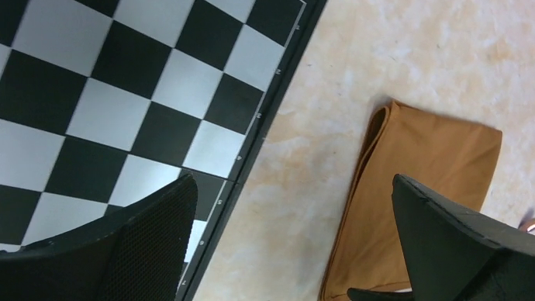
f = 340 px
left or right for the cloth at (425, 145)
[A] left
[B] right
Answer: B
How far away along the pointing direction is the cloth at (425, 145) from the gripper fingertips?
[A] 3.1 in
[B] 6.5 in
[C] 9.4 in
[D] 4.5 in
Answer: B
